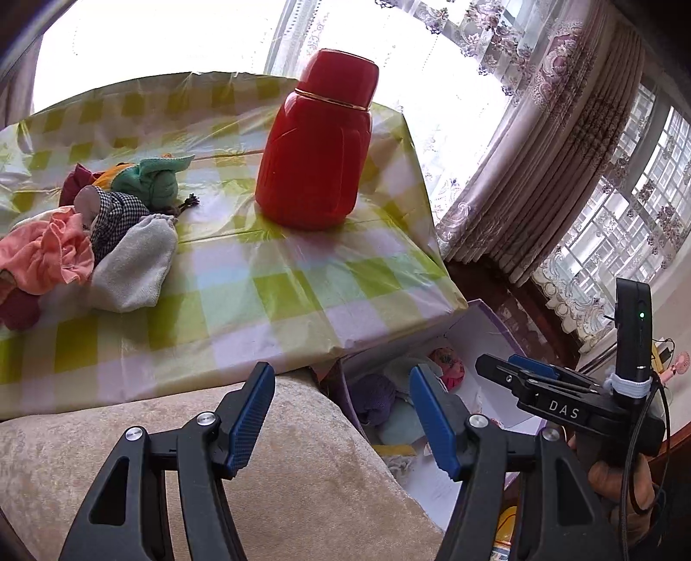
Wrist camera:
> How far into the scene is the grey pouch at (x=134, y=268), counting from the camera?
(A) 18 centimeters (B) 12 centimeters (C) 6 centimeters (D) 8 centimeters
(A) 18 centimeters
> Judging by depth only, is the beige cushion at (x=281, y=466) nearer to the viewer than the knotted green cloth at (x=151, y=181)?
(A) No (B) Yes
(B) Yes
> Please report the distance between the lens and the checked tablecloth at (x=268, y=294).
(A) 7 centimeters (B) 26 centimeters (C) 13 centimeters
(B) 26 centimeters
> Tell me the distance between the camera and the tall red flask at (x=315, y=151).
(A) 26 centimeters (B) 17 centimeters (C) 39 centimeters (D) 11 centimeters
(A) 26 centimeters
